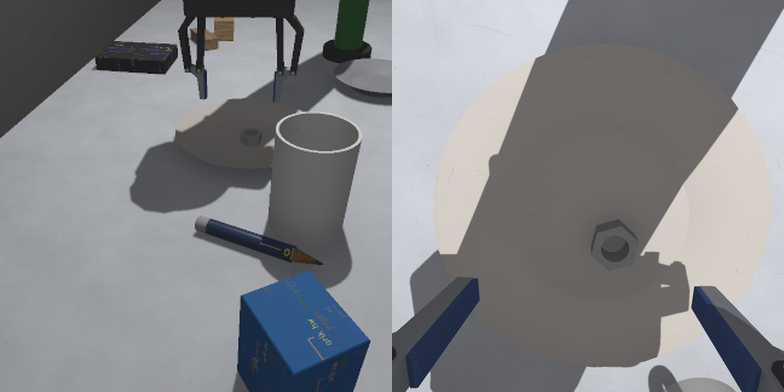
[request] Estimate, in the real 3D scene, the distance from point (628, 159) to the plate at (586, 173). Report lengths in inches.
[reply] 1.1 inches.
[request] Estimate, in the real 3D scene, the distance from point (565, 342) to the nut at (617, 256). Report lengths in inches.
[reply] 2.7 inches.
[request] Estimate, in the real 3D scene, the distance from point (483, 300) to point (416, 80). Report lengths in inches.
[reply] 5.4 inches.
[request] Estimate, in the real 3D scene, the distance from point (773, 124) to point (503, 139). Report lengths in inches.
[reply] 6.3 inches.
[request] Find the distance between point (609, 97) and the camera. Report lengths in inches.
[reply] 5.2 inches.
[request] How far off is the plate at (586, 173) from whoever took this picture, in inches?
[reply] 5.9 inches.
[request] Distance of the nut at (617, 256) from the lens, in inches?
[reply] 6.1 inches.
